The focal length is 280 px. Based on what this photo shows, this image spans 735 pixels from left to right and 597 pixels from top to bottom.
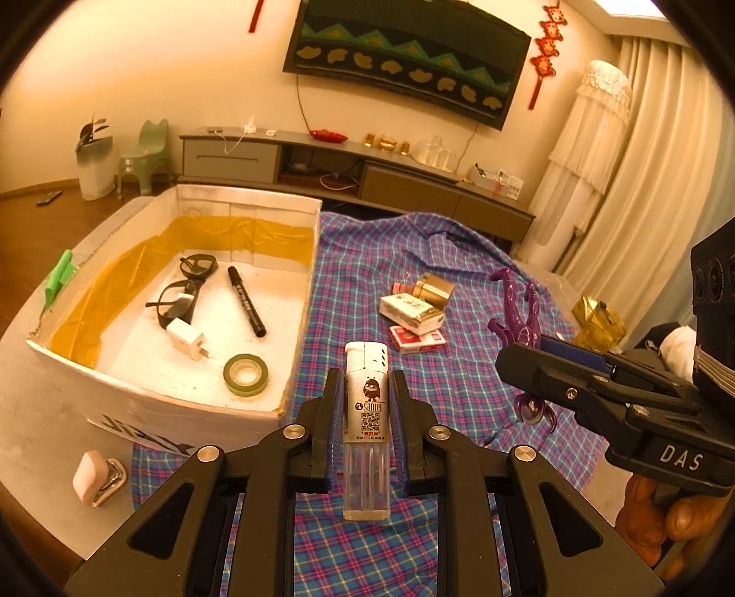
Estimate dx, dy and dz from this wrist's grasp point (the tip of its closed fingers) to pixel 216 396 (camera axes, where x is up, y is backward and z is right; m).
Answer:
(-0.056, -0.113, -0.146)

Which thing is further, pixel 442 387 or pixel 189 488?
pixel 442 387

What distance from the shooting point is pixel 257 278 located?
1.283 feet

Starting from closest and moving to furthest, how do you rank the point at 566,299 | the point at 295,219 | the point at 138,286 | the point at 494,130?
1. the point at 138,286
2. the point at 295,219
3. the point at 566,299
4. the point at 494,130

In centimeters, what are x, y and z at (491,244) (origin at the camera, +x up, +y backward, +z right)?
(13.8, -59.6, 29.3)

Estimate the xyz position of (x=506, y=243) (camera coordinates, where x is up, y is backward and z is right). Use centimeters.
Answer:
(43.5, -181.3, 101.8)

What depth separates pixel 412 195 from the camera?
1510mm

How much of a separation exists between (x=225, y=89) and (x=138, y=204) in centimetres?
141.1

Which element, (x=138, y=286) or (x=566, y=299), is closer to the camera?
(x=138, y=286)

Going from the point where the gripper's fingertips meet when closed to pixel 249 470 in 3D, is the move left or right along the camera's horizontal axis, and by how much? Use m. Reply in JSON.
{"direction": "left", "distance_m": 0.032}

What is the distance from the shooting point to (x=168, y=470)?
0.173 m

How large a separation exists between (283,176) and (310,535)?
164.5cm

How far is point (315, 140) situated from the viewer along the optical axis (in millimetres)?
1407

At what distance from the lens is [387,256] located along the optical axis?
477 millimetres

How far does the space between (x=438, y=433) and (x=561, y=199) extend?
202.7 centimetres

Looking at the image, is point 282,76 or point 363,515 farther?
point 282,76

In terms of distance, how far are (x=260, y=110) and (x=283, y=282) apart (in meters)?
1.647

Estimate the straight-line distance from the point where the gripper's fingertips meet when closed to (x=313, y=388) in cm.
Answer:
17.1

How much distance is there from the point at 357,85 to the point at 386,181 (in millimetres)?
691

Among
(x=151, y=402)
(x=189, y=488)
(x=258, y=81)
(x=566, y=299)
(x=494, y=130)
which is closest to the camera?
(x=189, y=488)

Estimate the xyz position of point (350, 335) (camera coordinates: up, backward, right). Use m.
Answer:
(-0.038, -0.354, -0.016)

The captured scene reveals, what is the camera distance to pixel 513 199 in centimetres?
175.1

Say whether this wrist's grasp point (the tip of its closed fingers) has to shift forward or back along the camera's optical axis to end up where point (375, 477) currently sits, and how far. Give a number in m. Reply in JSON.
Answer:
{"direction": "back", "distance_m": 0.031}

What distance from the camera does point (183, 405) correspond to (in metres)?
0.118

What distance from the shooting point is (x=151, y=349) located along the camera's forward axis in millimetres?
255

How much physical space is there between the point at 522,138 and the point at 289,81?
1628mm

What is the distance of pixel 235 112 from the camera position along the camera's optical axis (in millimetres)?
1378
